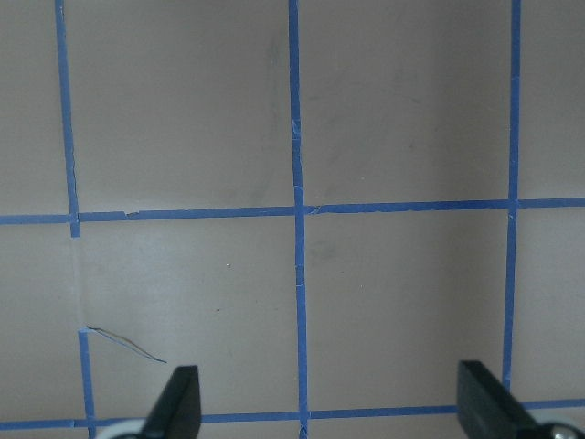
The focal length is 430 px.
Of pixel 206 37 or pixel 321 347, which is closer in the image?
pixel 206 37

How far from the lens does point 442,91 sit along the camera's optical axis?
18.04 inches

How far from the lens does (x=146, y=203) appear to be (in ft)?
1.53

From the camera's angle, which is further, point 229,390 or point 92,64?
point 229,390

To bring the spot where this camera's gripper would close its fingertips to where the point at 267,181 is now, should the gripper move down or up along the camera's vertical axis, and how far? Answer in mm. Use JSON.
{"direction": "up", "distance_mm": 99}

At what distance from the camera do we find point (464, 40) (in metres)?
0.45

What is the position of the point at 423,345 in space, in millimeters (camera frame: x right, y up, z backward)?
(149, -145, -490)

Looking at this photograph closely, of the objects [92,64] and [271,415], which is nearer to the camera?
[92,64]

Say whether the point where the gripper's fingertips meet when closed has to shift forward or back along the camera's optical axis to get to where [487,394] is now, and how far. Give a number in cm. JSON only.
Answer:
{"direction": "back", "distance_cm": 3.8}

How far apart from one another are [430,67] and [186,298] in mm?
368

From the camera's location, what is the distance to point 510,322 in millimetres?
490

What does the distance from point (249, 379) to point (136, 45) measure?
38.7cm

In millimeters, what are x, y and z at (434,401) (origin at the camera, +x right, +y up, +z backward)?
(165, -213, -499)

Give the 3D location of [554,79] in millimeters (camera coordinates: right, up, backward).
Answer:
(282, 152, -459)

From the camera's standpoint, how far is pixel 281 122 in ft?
1.50

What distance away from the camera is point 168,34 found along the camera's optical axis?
445 millimetres

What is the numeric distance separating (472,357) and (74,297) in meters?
0.46

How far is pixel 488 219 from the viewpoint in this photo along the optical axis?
1.560 ft

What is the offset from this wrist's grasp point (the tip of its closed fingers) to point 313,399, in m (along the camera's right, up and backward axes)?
(0.010, -0.151, -0.335)

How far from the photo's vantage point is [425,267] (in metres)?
0.48

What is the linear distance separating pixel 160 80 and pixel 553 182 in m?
0.44

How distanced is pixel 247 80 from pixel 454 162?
24.2 centimetres

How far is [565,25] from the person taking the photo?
453mm

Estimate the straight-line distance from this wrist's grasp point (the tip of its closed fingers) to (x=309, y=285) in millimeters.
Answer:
320

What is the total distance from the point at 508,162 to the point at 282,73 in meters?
0.27
